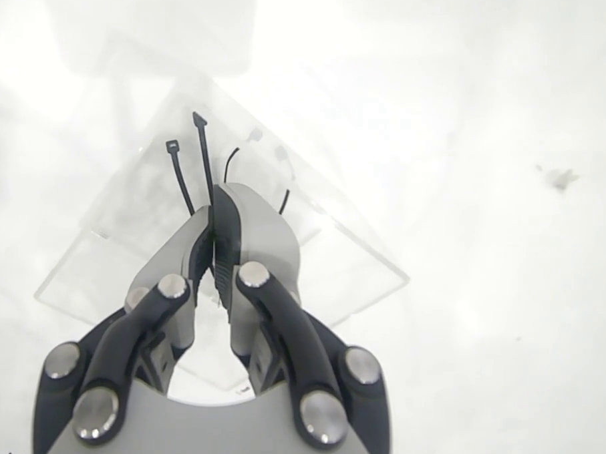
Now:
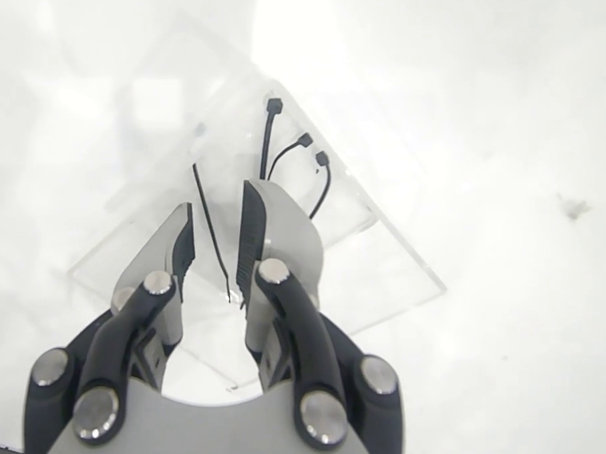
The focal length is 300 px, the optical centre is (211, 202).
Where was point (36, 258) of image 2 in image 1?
[27, 284]
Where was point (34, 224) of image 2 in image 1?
[18, 252]
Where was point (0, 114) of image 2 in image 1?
out of view
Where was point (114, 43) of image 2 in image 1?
[50, 72]
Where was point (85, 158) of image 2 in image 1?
[49, 185]
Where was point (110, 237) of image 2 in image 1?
[90, 256]
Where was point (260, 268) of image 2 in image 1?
moved
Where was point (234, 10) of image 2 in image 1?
[157, 21]
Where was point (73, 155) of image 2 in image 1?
[38, 183]
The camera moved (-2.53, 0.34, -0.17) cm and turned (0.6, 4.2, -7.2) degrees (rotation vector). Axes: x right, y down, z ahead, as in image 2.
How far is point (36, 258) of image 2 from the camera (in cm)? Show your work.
Match in image 1: (27, 284)
Lens distortion: small
Without the rotation = (27, 284) rotated by (-0.6, -4.2, 7.2) degrees = (-15, 265)
Disparity in x = -15 - 36 = -51 px
Pixels from centre = -15 - 211 = -226 px
Depth = (focal length * move right - pixels from centre * move ahead) / disparity = (300 * (-2.53) - (-226) * (-0.17)) / (-51) = (-759 - 38.42) / (-51) = -797.42 / (-51) = 15.6 cm
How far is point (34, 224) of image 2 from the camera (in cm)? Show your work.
Match in image 1: (18, 252)
Lens distortion: small
Without the rotation = (18, 252) rotated by (-0.6, -4.2, 7.2) degrees = (-20, 231)
Disparity in x = -20 - 34 = -54 px
Pixels from centre = -20 - 211 = -231 px
Depth = (focal length * move right - pixels from centre * move ahead) / disparity = (300 * (-2.53) - (-231) * (-0.17)) / (-54) = (-759 - 39.27) / (-54) = -798.27 / (-54) = 14.8 cm
